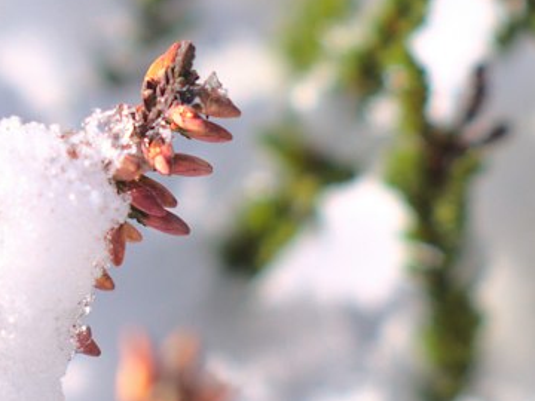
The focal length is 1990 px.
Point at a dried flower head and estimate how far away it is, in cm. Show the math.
Pixel: (159, 152)
Endpoints: (85, 352), (192, 45)
Size in the image = √((192 − 85)² + (352 − 45)²) = 325 px
Physical size ≈ 1.7 cm
Distance from the camera = focal length × physical size / size in the image = 1990 × 1.7 / 325 = 10.4 cm
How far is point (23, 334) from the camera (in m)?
0.104
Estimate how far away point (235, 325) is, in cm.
18.8
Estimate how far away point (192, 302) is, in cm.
18.7
